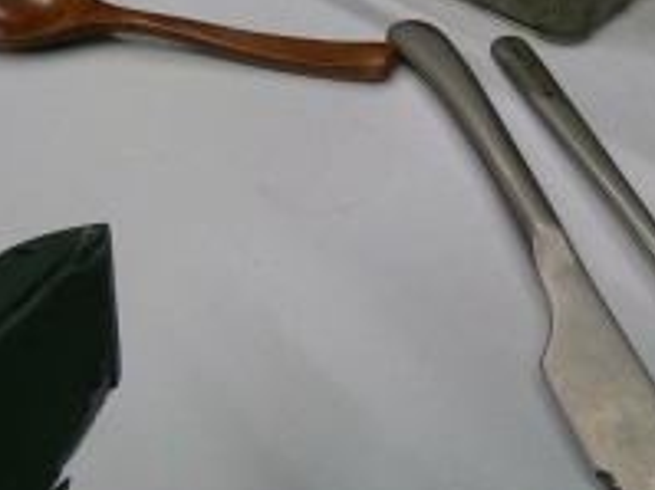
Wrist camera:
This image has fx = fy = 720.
The brown wooden spoon near column 103, row 11 lies at roughly 26 centimeters from the camera.
The steel knife near column 594, row 379 lies at roughly 15 centimeters from the camera.
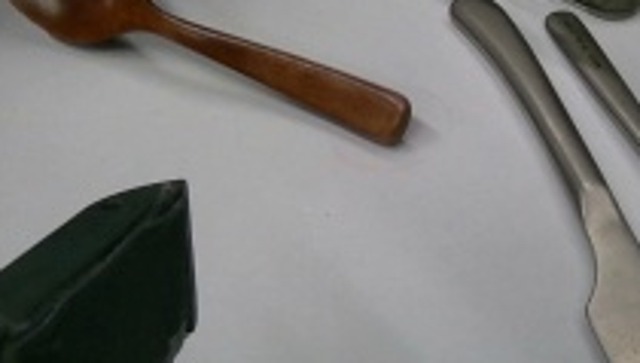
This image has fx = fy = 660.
The knife near column 638, row 324 lies at roughly 14 centimeters from the camera.
The surface at column 559, row 327 lies at roughly 15 centimeters from the camera.
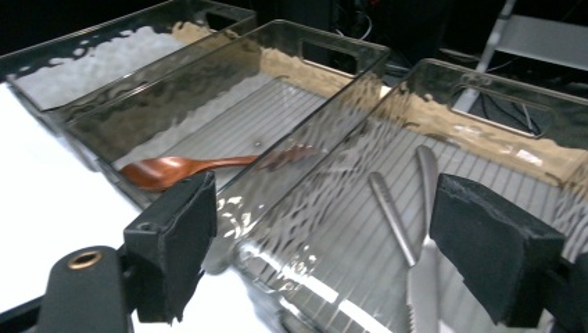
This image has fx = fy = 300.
The reddish-brown wooden spoon near column 185, row 168 lies at roughly 28 centimeters from the camera.
The surface at column 168, row 38 lies at roughly 46 centimeters from the camera.
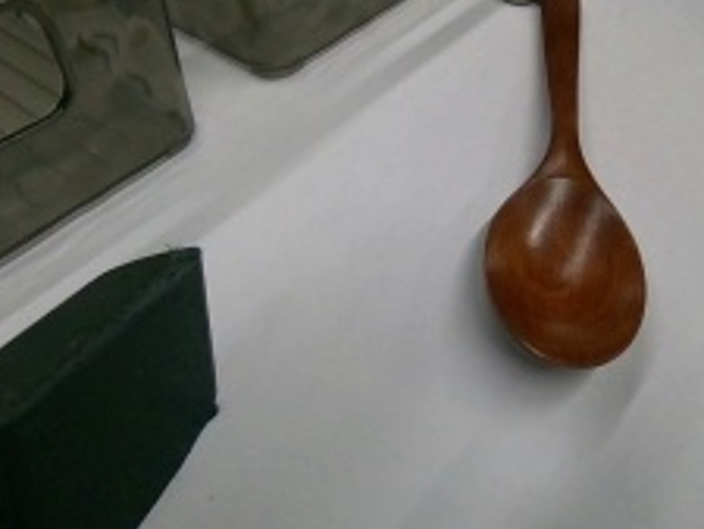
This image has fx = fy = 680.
The wooden spoon near column 561, row 248 lies at roughly 16 centimeters from the camera.
The surface at column 192, row 7 lies at roughly 24 centimeters from the camera.
